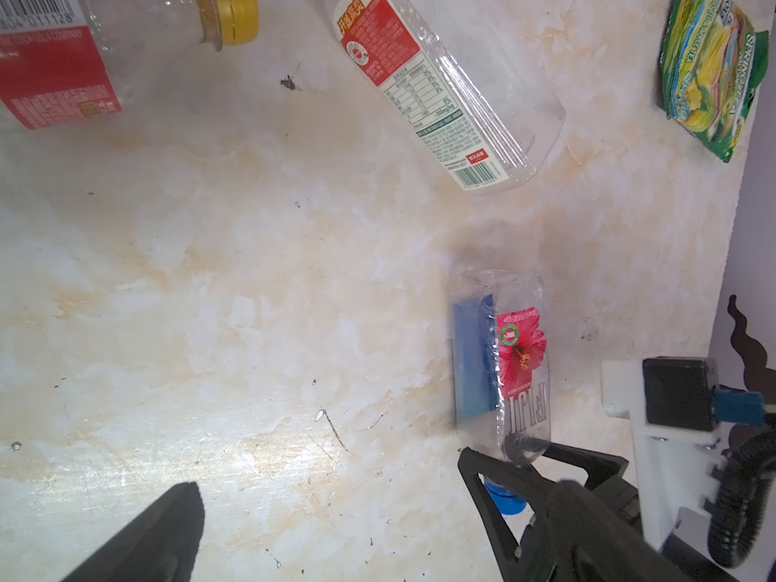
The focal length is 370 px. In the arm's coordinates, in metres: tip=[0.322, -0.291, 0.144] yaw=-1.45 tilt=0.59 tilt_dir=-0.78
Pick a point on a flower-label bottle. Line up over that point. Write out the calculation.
Flower-label bottle: at (507, 369)
Going straight down, the gripper lands at: (259, 365)
Offset right in the picture ~ 0.142 m
Offset up in the picture ~ -0.008 m
Picture right, in the arm's axes = (cos(yaw), sin(yaw)) = (cos(-1.45), sin(-1.45)) = (0.121, -0.993)
Picture up, in the arm's axes = (-sin(yaw), cos(yaw)) = (0.993, 0.121)
Move = offset right * picture right + offset up * picture up = 0.142 * (0.121, -0.993) + (-0.008) * (0.993, 0.121) = (0.009, -0.142) m
Goal = tip + move = (0.322, -0.291) + (0.009, -0.142) = (0.331, -0.433) m
Distance to move = sqrt(0.009**2 + (-0.142)**2) = 0.142 m
Lined up already (within 0.02 m)? 0.142 >= 0.02, so no
